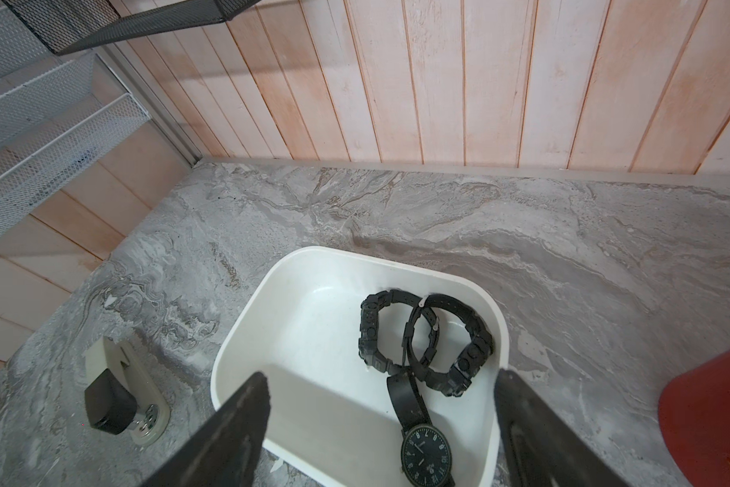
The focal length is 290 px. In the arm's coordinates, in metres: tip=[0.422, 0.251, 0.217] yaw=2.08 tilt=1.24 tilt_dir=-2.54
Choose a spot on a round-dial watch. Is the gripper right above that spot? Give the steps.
Round-dial watch: pixel (421, 447)
Going straight down, the gripper lands at: (446, 464)
Gap right in the picture ≈ -0.019 m
Gap up in the picture ≈ 0.012 m
Picture right, in the arm's axes = (cos(yaw), sin(yaw)) = (cos(2.08), sin(2.08)) = (-0.487, 0.873)
Picture up, in the arm's axes = (-sin(yaw), cos(yaw)) = (-0.873, -0.487)
Move = gap right * picture right + gap up * picture up = -0.019 * (-0.487, 0.873) + 0.012 * (-0.873, -0.487) = (-0.001, -0.022) m
Target = tip + move = (0.422, 0.251) + (-0.001, -0.022) = (0.421, 0.229) m
Length of the move = sqrt((-0.001)^2 + (-0.022)^2) = 0.022 m
Lined up (within 0.02 m)? 0.022 >= 0.02, so no
